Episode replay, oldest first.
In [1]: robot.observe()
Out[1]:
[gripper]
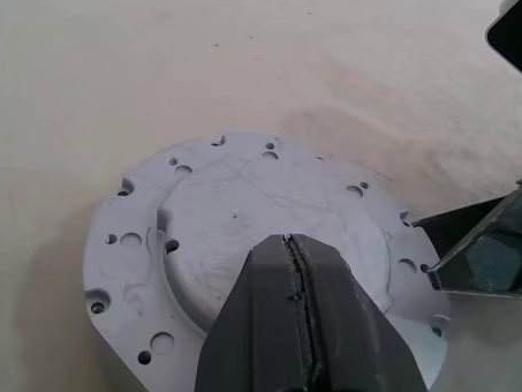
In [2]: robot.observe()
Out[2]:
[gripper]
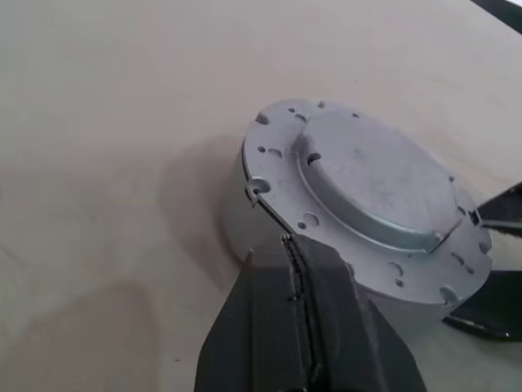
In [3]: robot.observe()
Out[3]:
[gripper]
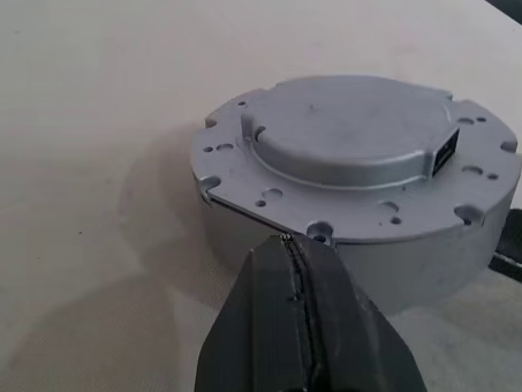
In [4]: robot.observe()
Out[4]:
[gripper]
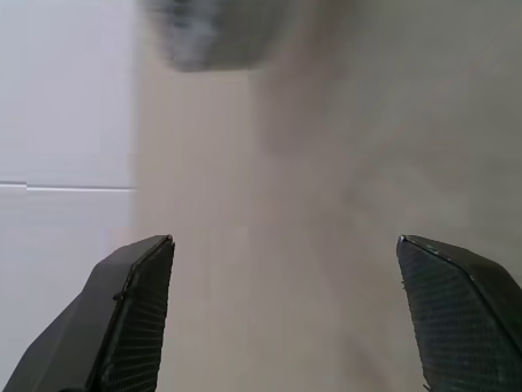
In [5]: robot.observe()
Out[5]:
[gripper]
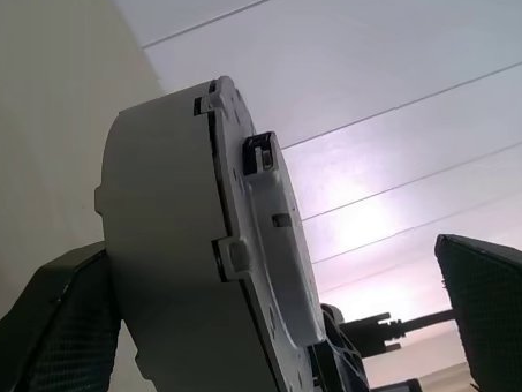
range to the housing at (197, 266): 3in
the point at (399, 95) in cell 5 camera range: 31in
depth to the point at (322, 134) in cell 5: 33in
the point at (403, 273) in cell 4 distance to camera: 4in
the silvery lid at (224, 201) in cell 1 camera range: 5in
